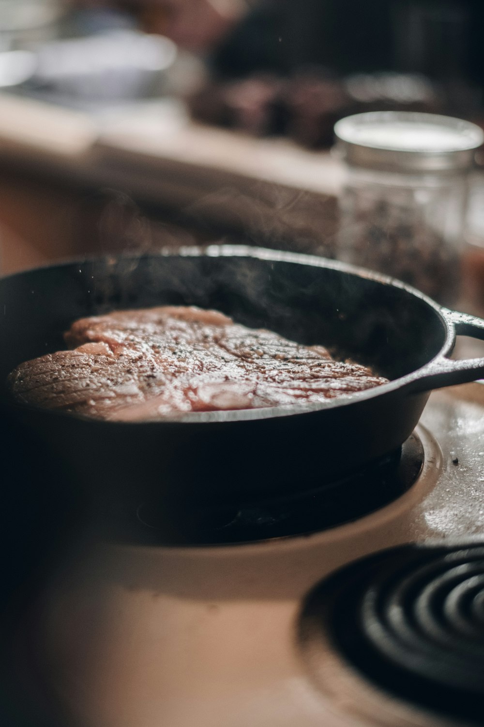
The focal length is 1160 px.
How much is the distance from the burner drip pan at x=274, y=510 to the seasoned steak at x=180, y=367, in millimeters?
118 mm

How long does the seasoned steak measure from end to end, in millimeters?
218 mm

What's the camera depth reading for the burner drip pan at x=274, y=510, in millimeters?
616 mm

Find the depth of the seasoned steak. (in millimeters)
688 mm

